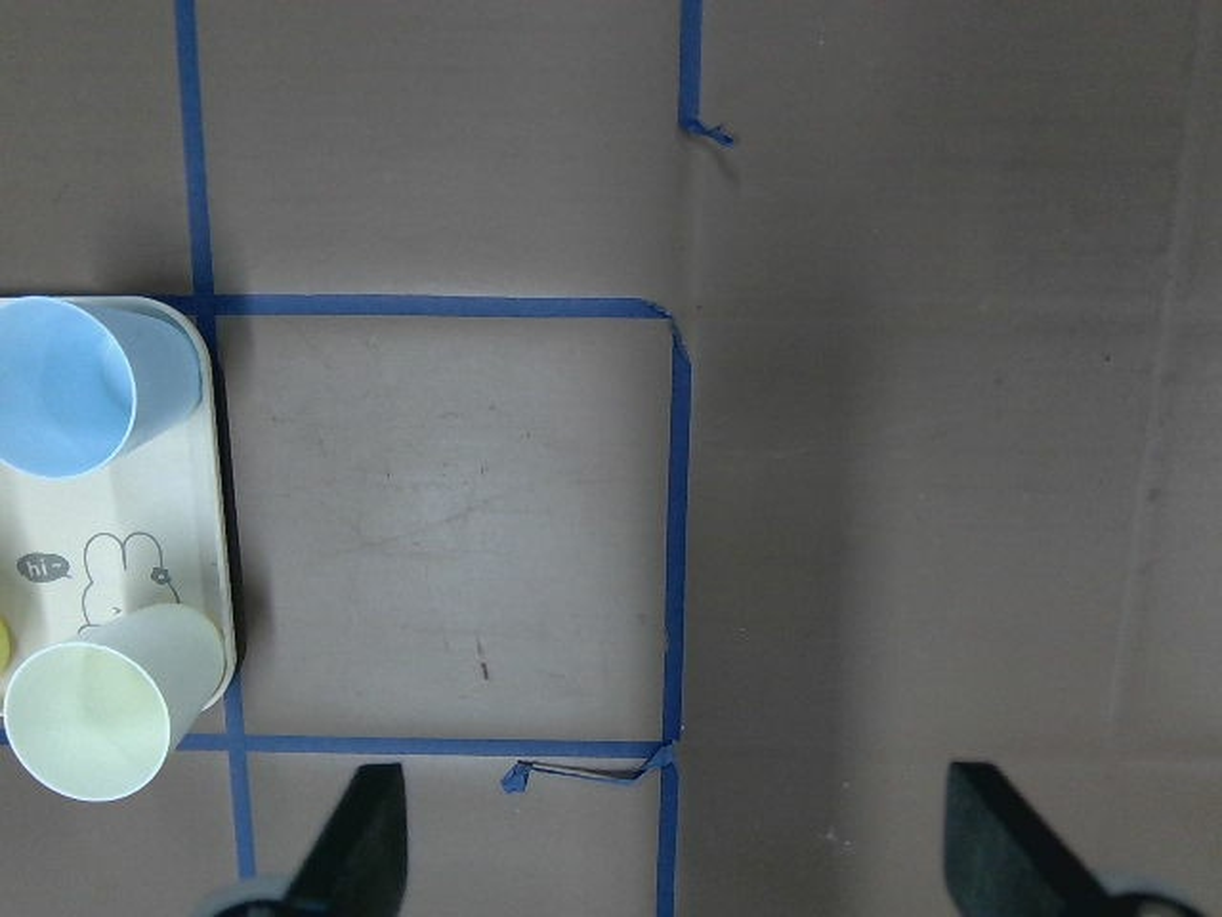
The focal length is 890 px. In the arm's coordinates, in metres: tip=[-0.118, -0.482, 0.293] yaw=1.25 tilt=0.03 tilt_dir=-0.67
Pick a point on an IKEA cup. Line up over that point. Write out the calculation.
IKEA cup: pixel (100, 377)
Where the gripper would land: (649, 491)
Gap right in the picture ≈ -0.276 m
Gap up in the picture ≈ 0.065 m
Picture right, in the arm's axes = (cos(yaw), sin(yaw)) = (cos(1.25), sin(1.25)) = (0.315, 0.949)
Picture up, in the arm's axes = (-sin(yaw), cos(yaw)) = (-0.949, 0.315)
Move = gap right * picture right + gap up * picture up = -0.276 * (0.315, 0.949) + 0.065 * (-0.949, 0.315) = (-0.149, -0.241) m
New position = tip + move = (-0.118, -0.482) + (-0.149, -0.241) = (-0.267, -0.723) m
Distance to move = sqrt((-0.149)^2 + (-0.241)^2) = 0.283 m
Lined up already (within 0.02 m)? 0.283 >= 0.02, so no
